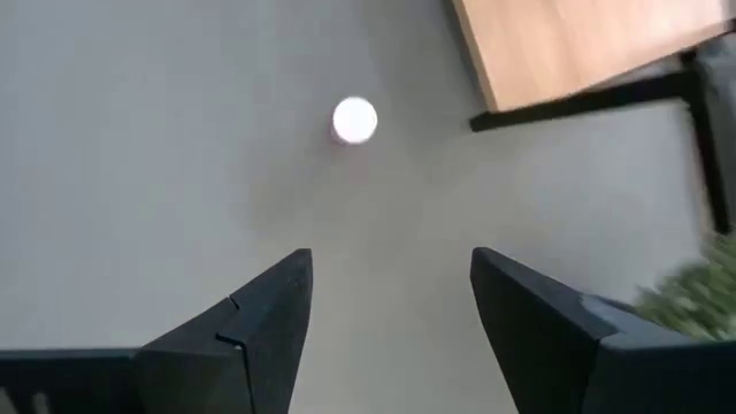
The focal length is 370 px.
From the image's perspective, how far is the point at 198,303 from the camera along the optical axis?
0.273 m

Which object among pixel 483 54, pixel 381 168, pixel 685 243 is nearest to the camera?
pixel 483 54

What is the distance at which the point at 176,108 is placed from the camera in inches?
10.10

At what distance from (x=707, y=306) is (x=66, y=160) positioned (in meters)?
0.392

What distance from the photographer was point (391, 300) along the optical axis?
0.978ft

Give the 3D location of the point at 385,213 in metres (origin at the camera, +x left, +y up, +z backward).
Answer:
(-0.015, -0.005, -0.290)

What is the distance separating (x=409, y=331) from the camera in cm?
30.4

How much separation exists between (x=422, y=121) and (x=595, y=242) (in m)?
0.188

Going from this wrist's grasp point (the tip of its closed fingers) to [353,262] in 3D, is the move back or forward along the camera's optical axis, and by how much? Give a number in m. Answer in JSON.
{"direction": "forward", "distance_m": 0.181}

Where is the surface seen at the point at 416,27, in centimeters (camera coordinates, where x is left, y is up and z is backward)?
(-3.7, 13.5, -28.0)

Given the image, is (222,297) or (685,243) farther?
(685,243)

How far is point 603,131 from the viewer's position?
1.038ft

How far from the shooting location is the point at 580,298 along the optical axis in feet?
0.240

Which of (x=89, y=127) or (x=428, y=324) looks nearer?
(x=89, y=127)

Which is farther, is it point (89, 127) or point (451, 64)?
point (451, 64)

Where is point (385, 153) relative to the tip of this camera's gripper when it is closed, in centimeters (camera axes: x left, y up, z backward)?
(-0.4, 5.9, -17.7)

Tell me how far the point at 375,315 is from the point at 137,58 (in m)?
0.250

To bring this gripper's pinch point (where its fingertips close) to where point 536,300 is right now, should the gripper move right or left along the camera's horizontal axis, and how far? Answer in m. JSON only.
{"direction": "right", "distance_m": 0.023}

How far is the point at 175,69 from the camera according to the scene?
0.833 feet

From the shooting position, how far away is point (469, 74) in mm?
292

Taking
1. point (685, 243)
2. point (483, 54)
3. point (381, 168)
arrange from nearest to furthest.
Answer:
point (483, 54) < point (381, 168) < point (685, 243)

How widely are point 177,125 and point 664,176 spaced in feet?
1.328

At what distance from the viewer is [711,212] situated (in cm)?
34.6

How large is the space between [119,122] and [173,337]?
0.246 metres

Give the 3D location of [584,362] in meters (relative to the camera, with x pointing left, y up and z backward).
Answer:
(-0.036, -0.026, -0.061)

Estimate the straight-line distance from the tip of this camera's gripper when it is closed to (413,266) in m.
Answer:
0.193

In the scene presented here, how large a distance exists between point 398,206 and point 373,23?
137 mm
